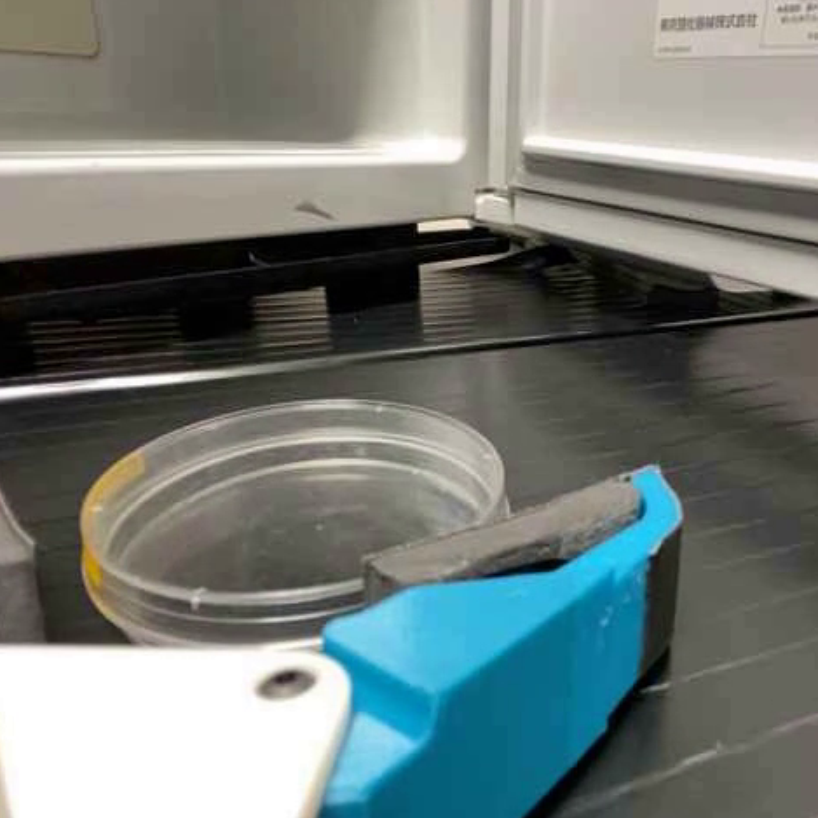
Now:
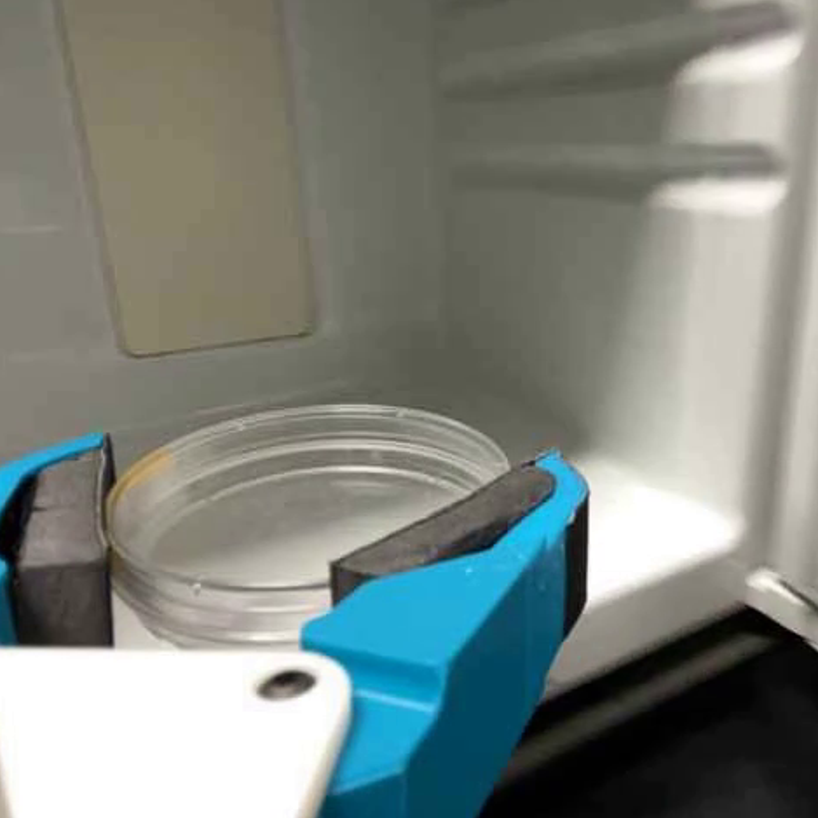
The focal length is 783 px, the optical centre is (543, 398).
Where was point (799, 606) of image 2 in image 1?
[507, 202]
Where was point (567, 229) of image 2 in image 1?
out of view
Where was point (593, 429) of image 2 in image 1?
[358, 116]
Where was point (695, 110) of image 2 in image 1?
out of view
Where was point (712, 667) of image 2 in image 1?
[447, 247]
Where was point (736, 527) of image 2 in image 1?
[462, 147]
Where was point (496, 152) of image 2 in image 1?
out of view
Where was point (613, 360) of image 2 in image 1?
[370, 46]
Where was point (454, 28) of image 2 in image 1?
out of view
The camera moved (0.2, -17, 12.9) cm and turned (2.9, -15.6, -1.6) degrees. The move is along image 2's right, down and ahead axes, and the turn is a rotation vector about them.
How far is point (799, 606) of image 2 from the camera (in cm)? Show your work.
In image 1: (507, 202)
Lens distortion: small
Without the rotation = (507, 202) rotated by (-2.9, 15.6, 1.6) degrees = (728, 241)
Disparity in y = 241 − 606 = -365 px
Pixels from centre = 241 − 398 = -157 px
Depth = (focal length × move down − pixels from centre × move ahead) ÷ disparity = (783 × (-17) − (-157) × 12.9) ÷ (-365) = (-13311 − (-2025.3)) ÷ (-365) = -11285.7 ÷ (-365) = 30.9 cm
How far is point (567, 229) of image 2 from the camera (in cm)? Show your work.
In image 1: out of view, so can't triangulate
Estimated depth ≈ 37.5 cm
